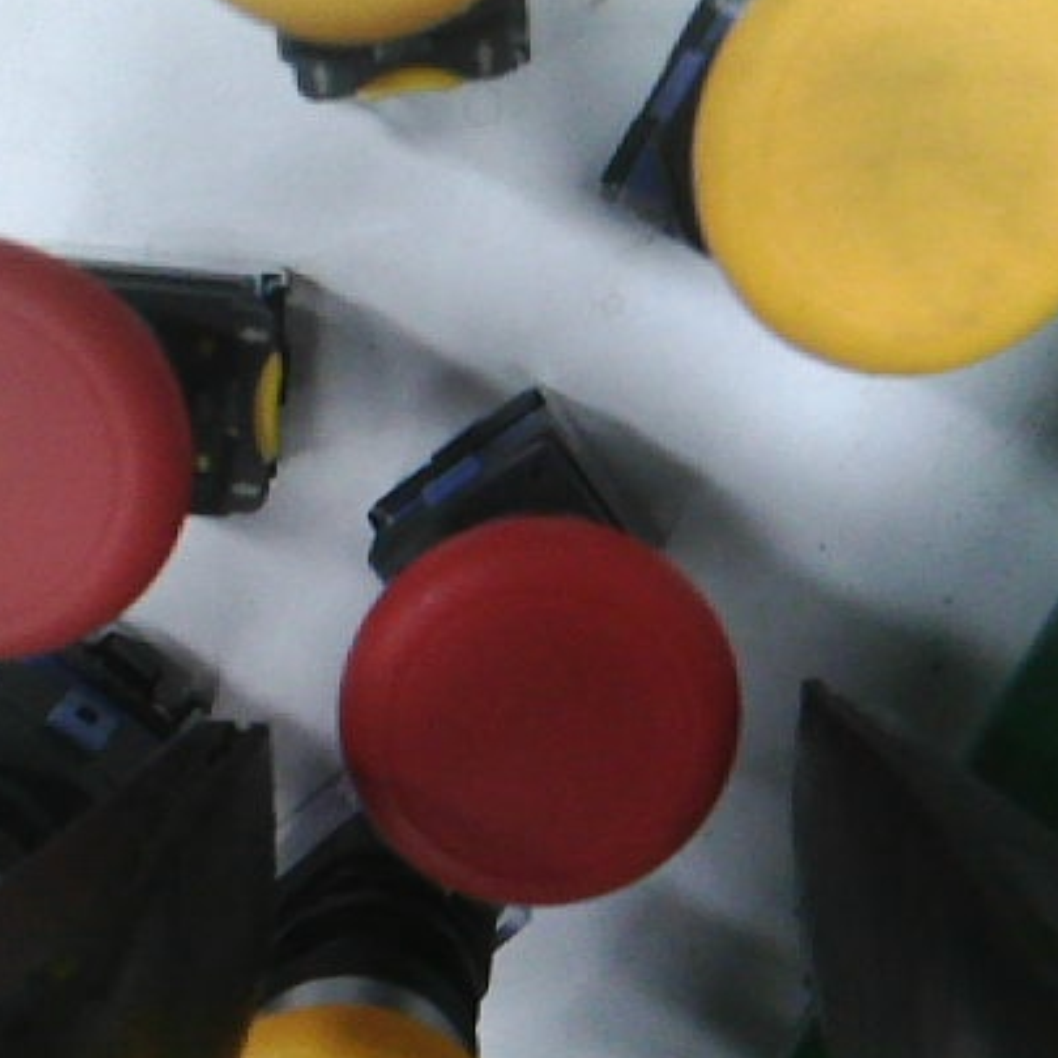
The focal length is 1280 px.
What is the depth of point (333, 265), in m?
0.185
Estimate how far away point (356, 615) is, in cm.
19.7
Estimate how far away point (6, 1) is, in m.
0.176
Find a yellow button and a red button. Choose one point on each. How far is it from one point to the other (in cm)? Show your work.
Yellow button: at (918, 131), depth ≈ 10.9 cm
Red button: at (539, 698), depth ≈ 11.9 cm
Offset in the image plane ≈ 5.9 cm
Depth offset = 11.9 - 10.9 = 1.0 cm
Straight-line distance = sqrt(offset in the image plane^2 + depth offset^2) = sqrt(5.9^2 + 1.0^2) = 6.0 cm
